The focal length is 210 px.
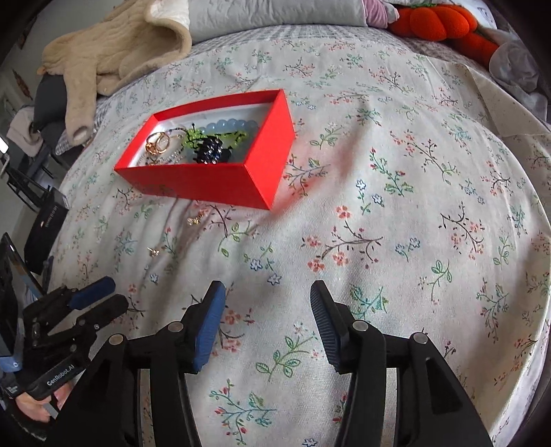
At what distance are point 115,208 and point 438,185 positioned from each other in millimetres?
373

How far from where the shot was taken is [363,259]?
5.46 inches

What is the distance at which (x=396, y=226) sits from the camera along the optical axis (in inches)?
5.59

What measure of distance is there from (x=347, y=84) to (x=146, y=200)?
0.335 meters

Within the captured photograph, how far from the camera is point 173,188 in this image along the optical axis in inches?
7.49

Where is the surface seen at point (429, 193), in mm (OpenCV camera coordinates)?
(140, -34, 144)

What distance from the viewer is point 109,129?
0.413m

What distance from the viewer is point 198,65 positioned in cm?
34.5

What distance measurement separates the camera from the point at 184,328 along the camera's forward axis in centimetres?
7.5

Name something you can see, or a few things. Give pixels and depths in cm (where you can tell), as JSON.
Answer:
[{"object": "dark hair clip", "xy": [210, 151], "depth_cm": 13.5}, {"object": "dark box", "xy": [44, 223]}, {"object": "beige fleece garment", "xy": [114, 58]}]

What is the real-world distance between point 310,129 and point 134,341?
229 mm

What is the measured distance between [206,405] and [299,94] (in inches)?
13.45

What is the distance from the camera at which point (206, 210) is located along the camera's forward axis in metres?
0.185

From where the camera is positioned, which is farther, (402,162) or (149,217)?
(149,217)

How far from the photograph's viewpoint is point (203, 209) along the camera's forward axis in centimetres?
19.0

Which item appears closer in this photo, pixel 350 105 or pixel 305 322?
pixel 305 322

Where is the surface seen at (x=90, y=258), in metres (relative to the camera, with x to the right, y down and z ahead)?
(-0.243, 0.036, 0.209)
